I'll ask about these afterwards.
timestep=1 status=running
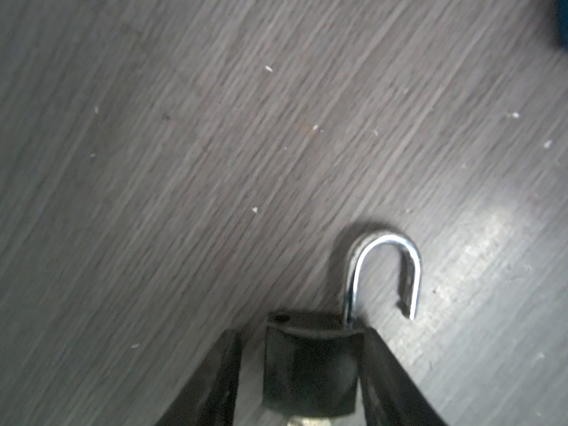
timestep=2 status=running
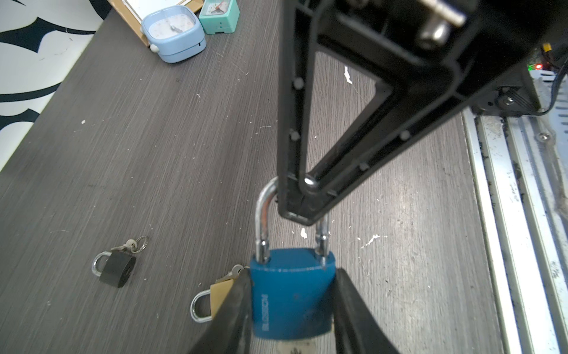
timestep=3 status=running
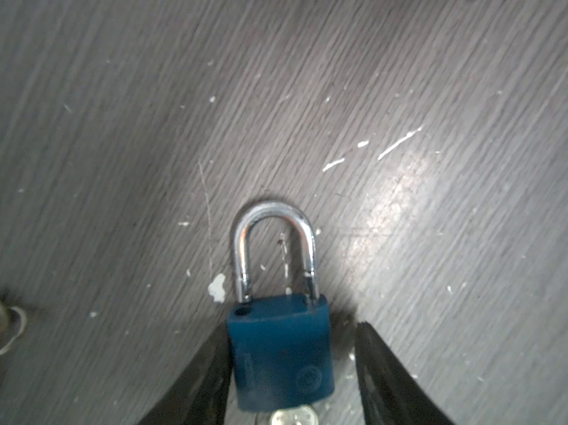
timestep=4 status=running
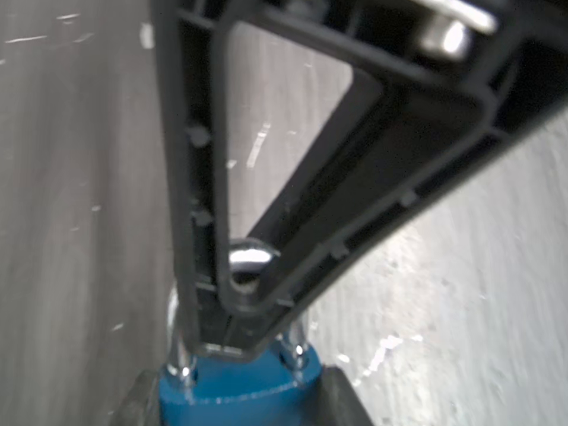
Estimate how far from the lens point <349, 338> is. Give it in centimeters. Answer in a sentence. That's 16.3 cm.
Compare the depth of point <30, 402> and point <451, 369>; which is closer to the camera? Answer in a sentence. That would be point <30, 402>.
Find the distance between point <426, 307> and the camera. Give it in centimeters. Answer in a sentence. It's 16.9 cm away.
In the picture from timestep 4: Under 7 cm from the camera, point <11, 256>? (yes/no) No.
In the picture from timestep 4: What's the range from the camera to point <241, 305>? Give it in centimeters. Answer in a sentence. I'd estimate 7.9 cm.
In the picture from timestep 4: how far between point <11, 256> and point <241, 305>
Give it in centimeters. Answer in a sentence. I'd say 12.3 cm.
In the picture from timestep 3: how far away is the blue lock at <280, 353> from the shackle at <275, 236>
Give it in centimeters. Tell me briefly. Roughly 3.9 cm.
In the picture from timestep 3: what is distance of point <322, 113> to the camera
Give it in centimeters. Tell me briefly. Looks like 8.9 cm.
